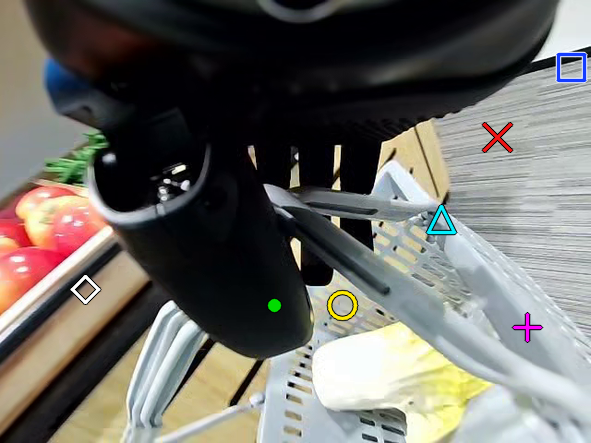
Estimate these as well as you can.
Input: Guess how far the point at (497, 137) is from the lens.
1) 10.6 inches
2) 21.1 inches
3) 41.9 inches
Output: 3) 41.9 inches
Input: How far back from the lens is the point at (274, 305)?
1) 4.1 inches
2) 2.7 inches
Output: 2) 2.7 inches
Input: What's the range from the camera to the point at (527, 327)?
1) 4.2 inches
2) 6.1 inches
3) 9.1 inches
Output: 1) 4.2 inches
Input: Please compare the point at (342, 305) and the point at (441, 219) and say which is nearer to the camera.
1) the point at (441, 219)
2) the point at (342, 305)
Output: 1) the point at (441, 219)
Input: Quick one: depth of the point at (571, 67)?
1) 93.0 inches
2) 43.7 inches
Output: 2) 43.7 inches
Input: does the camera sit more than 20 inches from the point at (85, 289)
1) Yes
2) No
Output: 2) No
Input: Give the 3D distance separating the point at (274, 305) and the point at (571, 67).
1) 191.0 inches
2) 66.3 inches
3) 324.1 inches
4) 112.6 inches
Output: 2) 66.3 inches
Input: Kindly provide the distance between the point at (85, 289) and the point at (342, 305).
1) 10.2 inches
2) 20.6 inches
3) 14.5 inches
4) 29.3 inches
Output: 1) 10.2 inches
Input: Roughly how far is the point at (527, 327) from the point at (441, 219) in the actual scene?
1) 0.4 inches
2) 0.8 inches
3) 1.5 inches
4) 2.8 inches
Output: 4) 2.8 inches
